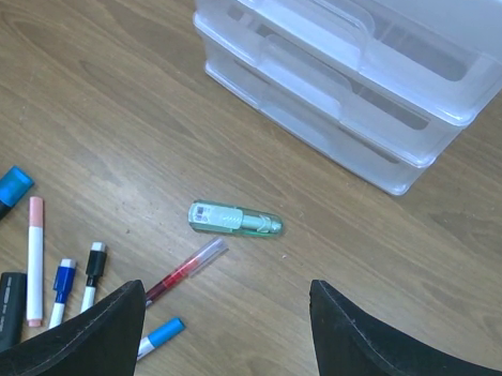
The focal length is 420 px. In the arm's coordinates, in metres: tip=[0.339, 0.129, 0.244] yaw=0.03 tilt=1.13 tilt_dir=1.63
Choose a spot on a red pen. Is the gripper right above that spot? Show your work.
Red pen: pixel (216, 245)
Going straight down, the gripper lands at: (252, 324)
Offset right in the image ≈ -0.031 m
Offset up in the image ≈ 0.069 m
Image right, in the arm's axes = (cos(yaw), sin(yaw)) = (cos(0.03), sin(0.03)) = (1.000, 0.030)
Image up, in the arm's axes = (-sin(yaw), cos(yaw)) = (-0.030, 1.000)
Move = offset right · image right + offset up · image up = -0.031 · (1.000, 0.030) + 0.069 · (-0.030, 1.000) = (-0.033, 0.068) m
New position = tip + move = (0.339, 0.129) + (-0.033, 0.068) = (0.306, 0.197) m
Distance to move = √((-0.033)² + 0.068²) = 0.076 m
Lined up (within 0.02 m)? 0.076 ≥ 0.02, so no
